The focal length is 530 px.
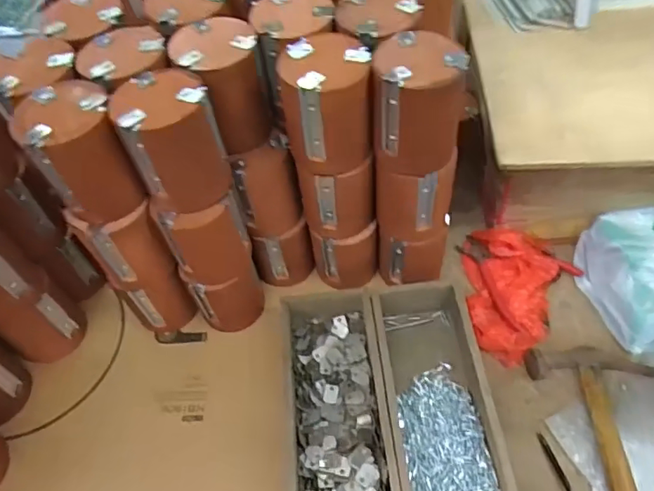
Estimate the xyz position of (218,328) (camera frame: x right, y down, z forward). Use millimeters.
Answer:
(-127, 97, 621)

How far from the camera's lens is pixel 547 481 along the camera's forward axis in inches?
20.73

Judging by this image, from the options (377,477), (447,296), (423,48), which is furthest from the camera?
(447,296)

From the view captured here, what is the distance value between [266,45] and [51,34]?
202 mm

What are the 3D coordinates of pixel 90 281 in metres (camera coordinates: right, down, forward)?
(-0.297, 0.044, 0.667)

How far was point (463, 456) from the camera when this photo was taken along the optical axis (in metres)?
0.512

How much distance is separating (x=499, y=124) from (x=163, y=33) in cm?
33.2

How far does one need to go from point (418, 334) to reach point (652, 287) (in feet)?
0.862

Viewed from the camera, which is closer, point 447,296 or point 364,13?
point 364,13

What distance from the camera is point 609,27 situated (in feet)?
1.977

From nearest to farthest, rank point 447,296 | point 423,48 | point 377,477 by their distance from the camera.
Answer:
point 423,48, point 377,477, point 447,296

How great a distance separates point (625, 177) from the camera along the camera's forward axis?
0.577 meters

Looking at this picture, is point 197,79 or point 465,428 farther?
point 465,428

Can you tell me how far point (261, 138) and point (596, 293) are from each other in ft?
1.441

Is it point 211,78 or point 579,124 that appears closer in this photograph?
point 211,78

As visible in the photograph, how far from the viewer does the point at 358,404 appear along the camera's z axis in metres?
0.556

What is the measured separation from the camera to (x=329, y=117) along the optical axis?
448mm

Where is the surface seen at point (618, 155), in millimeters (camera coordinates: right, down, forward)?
(282, -87, 508)

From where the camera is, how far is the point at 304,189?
0.545 metres

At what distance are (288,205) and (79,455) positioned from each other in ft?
1.126

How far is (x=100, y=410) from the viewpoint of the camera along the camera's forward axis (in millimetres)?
587

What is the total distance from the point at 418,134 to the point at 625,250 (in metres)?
0.302

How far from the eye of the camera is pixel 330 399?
1.854 ft
